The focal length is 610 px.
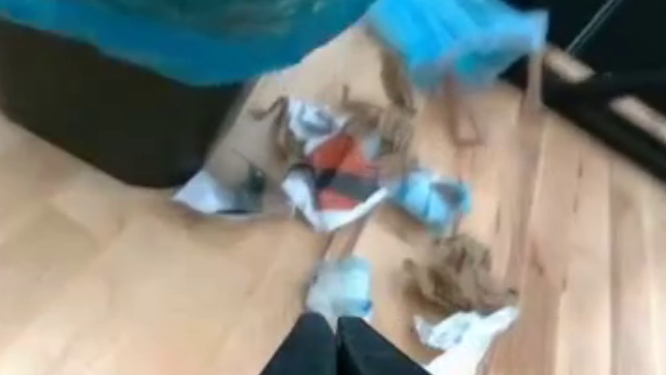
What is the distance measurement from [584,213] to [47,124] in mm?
504

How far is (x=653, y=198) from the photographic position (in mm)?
725

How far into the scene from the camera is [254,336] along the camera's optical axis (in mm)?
347

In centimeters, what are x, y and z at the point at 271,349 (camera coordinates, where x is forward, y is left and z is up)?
(34.6, 3.6, -9.5)

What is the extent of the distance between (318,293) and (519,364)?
167 millimetres

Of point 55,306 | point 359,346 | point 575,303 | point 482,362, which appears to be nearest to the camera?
point 359,346

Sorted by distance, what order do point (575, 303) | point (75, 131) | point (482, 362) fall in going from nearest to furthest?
point (75, 131) < point (482, 362) < point (575, 303)

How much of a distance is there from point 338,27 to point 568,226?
0.405m

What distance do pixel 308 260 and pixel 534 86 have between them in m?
0.353

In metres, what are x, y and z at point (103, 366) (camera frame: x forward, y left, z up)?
(0.292, 0.117, -0.091)

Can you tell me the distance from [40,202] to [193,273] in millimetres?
98

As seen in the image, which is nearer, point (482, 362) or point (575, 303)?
point (482, 362)

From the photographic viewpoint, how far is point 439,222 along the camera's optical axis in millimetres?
490

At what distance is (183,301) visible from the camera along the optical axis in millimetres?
340

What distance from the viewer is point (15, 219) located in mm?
325

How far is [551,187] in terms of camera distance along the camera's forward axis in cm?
62.8

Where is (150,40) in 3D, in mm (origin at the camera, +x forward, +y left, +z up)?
(224, 68, 54)

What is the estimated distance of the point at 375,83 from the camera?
23.69 inches

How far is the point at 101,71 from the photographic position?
31.8cm

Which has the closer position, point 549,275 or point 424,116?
point 549,275

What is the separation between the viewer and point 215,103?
0.338m

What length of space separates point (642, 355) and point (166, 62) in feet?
1.524
